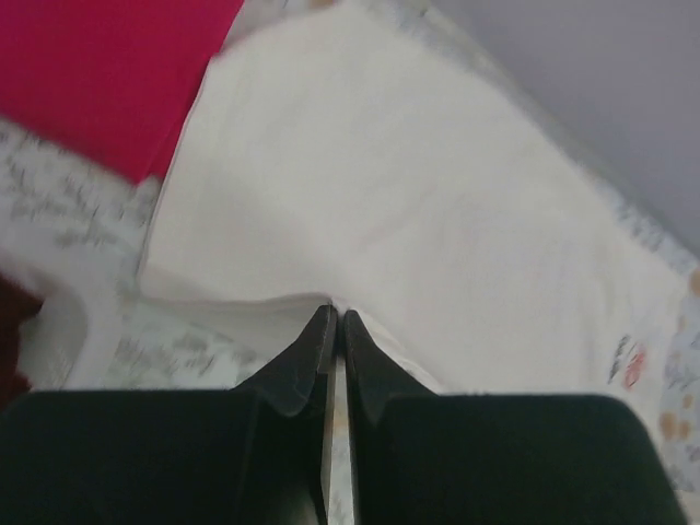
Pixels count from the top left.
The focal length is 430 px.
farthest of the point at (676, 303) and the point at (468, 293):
The point at (676, 303)
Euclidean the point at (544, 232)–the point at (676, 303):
9.9 inches
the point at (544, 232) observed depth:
17.5 inches
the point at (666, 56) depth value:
15.3 inches
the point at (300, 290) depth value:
12.8 inches
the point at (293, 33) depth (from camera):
13.2 inches
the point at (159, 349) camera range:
11.6 inches
